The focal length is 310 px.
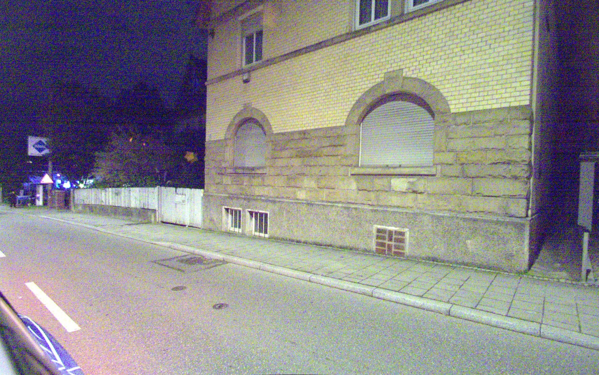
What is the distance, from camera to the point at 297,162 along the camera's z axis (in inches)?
320

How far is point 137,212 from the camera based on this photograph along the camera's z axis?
1450cm

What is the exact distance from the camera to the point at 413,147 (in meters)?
6.35

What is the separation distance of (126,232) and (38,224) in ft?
24.6

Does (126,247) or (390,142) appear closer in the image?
(390,142)

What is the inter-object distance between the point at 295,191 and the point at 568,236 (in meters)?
7.00

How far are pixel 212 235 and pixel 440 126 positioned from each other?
716cm

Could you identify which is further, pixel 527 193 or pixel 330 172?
pixel 330 172

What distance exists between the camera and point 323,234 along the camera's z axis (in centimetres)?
750

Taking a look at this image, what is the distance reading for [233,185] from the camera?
9.91m

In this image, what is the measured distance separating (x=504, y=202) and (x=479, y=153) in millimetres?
886

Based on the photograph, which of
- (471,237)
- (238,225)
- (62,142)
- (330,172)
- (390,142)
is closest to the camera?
(471,237)

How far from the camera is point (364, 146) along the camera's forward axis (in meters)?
7.08

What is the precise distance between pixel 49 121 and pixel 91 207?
49.0ft

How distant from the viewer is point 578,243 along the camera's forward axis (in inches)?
273

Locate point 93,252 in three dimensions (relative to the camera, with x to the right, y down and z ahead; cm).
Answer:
(-488, 156, 755)

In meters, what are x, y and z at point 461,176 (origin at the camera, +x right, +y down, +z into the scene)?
(3.01, -0.18, 5.60)

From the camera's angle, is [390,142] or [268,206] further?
[268,206]

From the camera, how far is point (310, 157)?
779 cm

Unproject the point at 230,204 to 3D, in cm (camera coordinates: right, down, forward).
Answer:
(-207, 57, 991)

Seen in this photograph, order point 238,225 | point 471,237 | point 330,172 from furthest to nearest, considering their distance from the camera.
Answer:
point 238,225 > point 330,172 > point 471,237

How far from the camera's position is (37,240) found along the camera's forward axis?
9816mm

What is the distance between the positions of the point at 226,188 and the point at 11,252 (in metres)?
5.60
